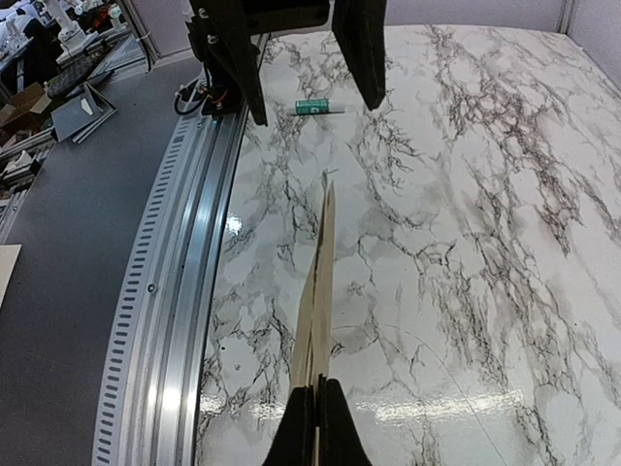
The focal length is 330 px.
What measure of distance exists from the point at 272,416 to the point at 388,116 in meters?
0.391

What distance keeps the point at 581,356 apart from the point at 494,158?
0.254 meters

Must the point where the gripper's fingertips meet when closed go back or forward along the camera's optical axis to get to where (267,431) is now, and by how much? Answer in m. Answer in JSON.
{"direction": "forward", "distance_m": 0.162}

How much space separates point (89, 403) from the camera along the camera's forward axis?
29.2 cm

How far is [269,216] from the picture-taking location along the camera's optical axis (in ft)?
1.243

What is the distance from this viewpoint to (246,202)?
1.301ft

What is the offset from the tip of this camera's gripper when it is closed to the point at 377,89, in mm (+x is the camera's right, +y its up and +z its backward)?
(31, 112, -37)

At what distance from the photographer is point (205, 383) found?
28.8 cm

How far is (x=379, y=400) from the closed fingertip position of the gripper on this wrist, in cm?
19.7

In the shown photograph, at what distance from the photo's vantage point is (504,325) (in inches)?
10.42

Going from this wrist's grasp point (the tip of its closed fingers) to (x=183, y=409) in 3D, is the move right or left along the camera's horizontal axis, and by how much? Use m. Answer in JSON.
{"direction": "left", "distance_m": 0.116}

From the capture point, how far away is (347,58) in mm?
155

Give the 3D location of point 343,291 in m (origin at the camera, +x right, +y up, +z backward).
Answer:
(0.039, -0.058, -0.316)

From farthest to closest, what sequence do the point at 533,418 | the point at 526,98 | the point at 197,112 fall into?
the point at 197,112
the point at 526,98
the point at 533,418

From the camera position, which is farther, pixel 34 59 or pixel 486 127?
pixel 34 59

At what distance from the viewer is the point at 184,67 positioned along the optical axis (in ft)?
2.116

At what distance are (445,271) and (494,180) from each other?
14.0 cm

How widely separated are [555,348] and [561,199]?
18.2 cm

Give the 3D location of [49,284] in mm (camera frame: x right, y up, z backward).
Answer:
(-373, -79, -394)

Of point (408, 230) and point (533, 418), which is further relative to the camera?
point (408, 230)

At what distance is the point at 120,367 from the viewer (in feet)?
1.021

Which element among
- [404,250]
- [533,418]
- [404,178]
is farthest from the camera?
[404,178]

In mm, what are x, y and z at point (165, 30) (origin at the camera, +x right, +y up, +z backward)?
(-325, 475, -652)

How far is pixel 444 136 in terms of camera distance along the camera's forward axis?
399 millimetres

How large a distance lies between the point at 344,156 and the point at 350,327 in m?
0.213

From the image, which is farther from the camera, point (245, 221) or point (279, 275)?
point (245, 221)
